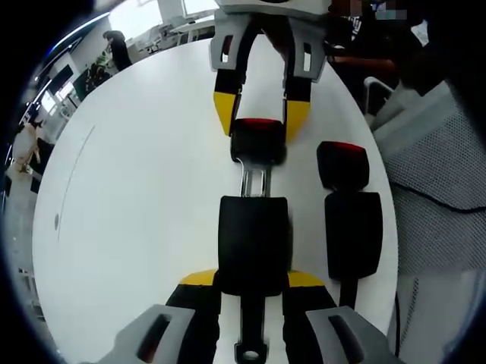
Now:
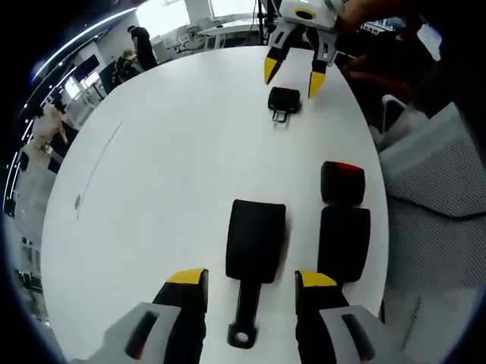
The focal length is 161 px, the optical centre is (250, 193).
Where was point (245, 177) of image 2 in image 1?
[232, 168]
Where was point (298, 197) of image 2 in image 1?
[296, 188]
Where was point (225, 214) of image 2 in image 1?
[214, 213]
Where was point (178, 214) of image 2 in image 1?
[159, 221]
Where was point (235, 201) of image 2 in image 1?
[223, 198]
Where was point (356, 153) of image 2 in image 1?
[351, 134]
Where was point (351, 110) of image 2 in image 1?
[339, 91]
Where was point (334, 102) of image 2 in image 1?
[320, 84]
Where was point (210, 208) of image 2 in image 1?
[195, 210]
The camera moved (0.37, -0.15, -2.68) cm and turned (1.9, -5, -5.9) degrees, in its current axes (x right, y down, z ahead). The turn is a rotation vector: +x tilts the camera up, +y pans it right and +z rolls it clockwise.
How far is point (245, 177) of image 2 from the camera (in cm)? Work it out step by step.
Same point in image 1: (232, 168)
Lens distortion: small
Without the rotation = (232, 168) rotated by (-1.9, 5, 5.9) degrees = (249, 173)
Shift in x = 249 - 245 = 4 px, too small to triangulate
Estimated depth ≈ 19.0 cm
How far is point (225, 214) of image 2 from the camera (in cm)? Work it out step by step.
Same point in image 1: (214, 213)
Lens distortion: small
Without the rotation = (214, 213) rotated by (-1.9, 5, 5.9) degrees = (226, 215)
Shift in x = 226 - 225 = 1 px, too small to triangulate
Estimated depth ≈ 17.4 cm
